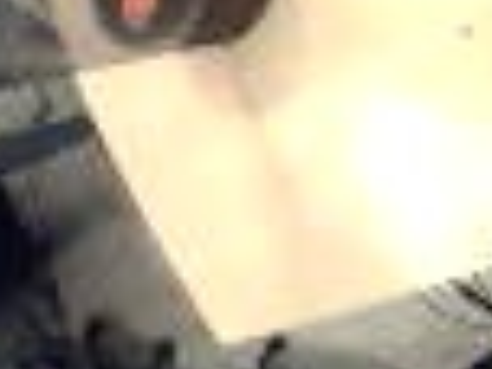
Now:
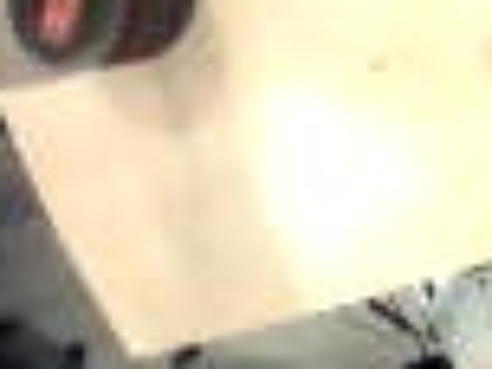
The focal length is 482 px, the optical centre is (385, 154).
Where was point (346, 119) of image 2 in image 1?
[432, 92]
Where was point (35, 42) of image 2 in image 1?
[118, 26]
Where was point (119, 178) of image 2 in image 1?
[207, 165]
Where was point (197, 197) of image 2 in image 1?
[285, 180]
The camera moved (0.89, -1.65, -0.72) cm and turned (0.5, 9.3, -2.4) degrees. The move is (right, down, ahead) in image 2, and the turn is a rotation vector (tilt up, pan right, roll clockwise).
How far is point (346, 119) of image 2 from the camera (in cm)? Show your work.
In image 1: (432, 92)
Lens distortion: small
With the camera's turn undone = (432, 92) rotated by (-0.5, -9.3, 2.4) degrees = (356, 97)
Parallax in y = 97 - 119 = -22 px
Pixels from centre = 97 - 154 = -57 px
Depth = (focal length * move down - pixels from centre * move ahead) / parallax = (482 * (-1.65) - (-57) * (-0.72)) / (-22) = (-795.3 - 41.04) / (-22) = -836.34 / (-22) = 38.0 cm
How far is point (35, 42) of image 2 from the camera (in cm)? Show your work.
In image 1: (118, 26)
Lens distortion: too large to triangulate
Estimated depth: about 21.6 cm
